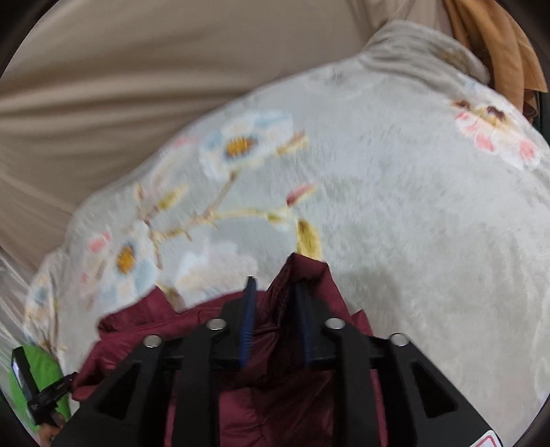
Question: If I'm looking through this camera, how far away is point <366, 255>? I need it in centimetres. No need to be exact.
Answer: About 19 centimetres from the camera.

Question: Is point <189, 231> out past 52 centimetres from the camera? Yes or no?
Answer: no

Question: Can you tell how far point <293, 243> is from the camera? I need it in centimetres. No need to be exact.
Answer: Depth: 24 centimetres.

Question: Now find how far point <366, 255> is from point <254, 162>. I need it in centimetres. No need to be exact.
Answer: Approximately 21 centimetres.

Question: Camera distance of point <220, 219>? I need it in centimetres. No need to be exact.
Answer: I'd estimate 30 centimetres.

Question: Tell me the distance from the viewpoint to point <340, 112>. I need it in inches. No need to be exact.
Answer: Its depth is about 12 inches.

